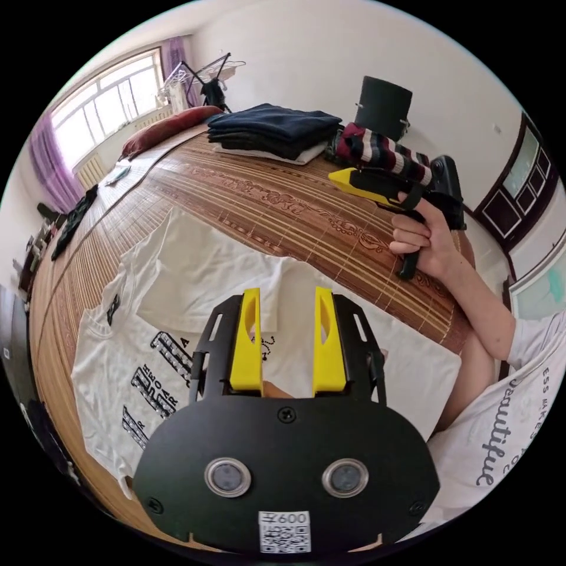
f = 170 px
In terms of distance to the camera, between the point at x=160, y=343 and the point at x=274, y=165 the larger belongs to the point at x=274, y=165.
In terms of distance to the camera, between the point at x=398, y=392 and the point at x=215, y=236 the larger belongs to the point at x=215, y=236.
In terms of distance to the camera, between the point at x=221, y=193 and the point at x=295, y=334 the larger belongs to the point at x=221, y=193.
Between the point at x=283, y=351 and the point at x=398, y=392, the distance is 22 centimetres.
